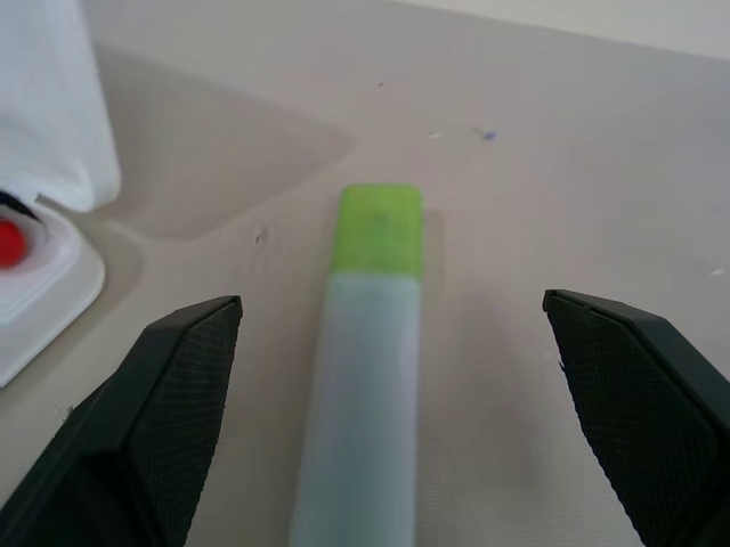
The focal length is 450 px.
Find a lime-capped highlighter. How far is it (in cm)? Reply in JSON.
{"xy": [356, 496], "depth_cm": 10.4}
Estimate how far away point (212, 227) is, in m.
0.17
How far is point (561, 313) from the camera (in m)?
0.10
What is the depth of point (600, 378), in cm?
8.0
